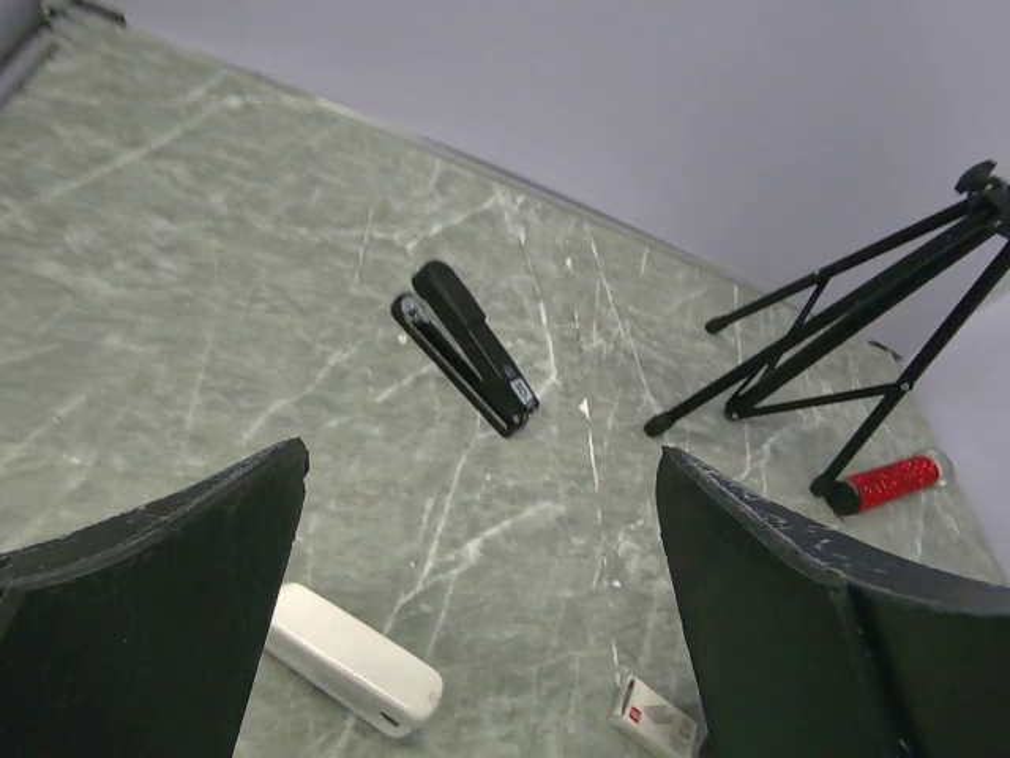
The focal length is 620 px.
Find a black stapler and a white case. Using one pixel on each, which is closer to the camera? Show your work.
Black stapler: at (467, 349), depth ≈ 49.2 cm
White case: at (349, 679), depth ≈ 31.4 cm
Compare the depths: 31.4 < 49.2
Answer: white case
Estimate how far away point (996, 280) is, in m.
0.43
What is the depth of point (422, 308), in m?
0.52
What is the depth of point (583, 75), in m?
0.65
